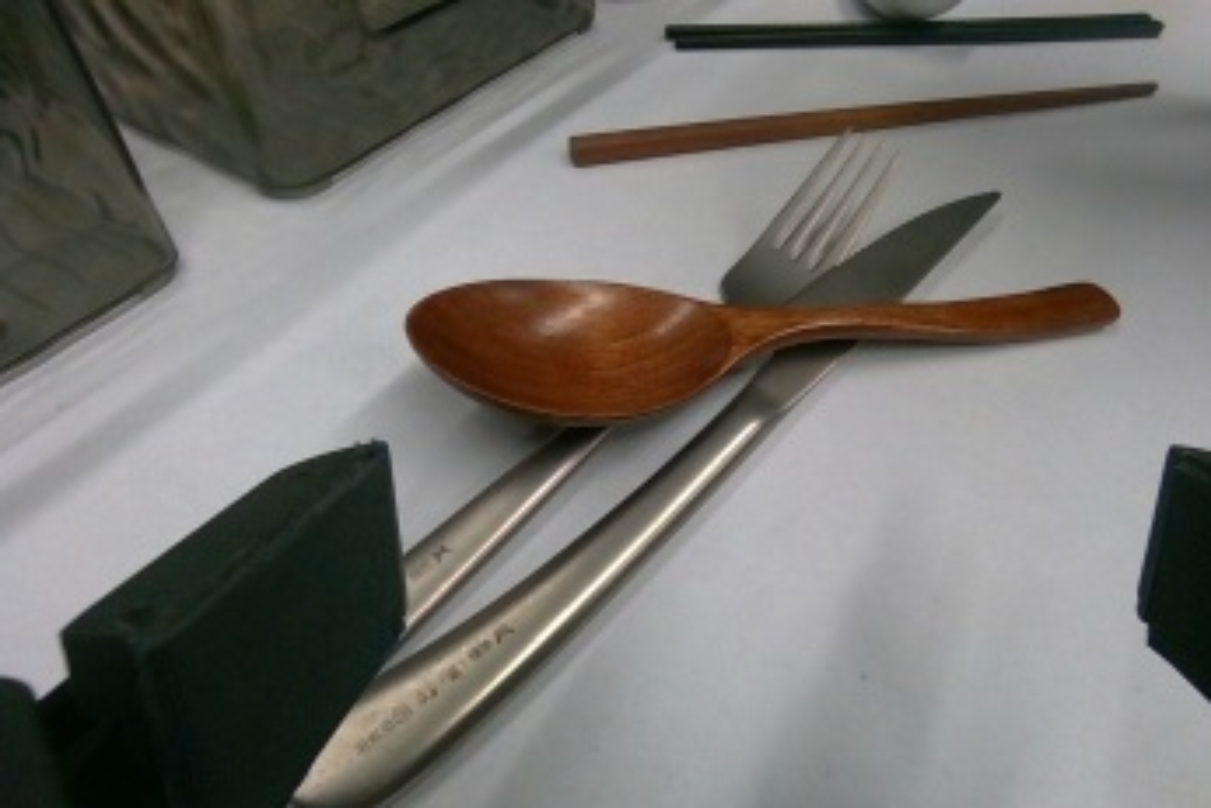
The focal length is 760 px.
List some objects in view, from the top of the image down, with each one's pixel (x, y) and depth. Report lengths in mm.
- clear plastic container: [281, 96]; 184 mm
- brown wooden chopstick: [747, 131]; 244 mm
- silver fork: [820, 222]; 224 mm
- brown wooden spoon: [558, 351]; 151 mm

